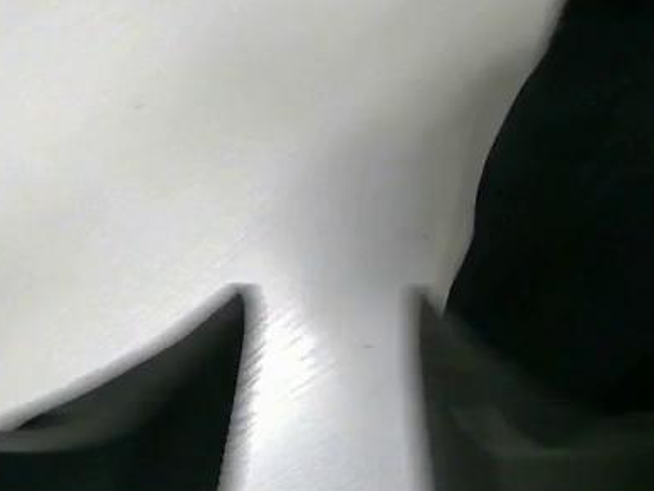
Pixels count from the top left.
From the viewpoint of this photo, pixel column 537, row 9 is 349 mm away.
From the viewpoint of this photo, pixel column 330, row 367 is 352 mm away.
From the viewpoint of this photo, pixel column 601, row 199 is 328 mm away.
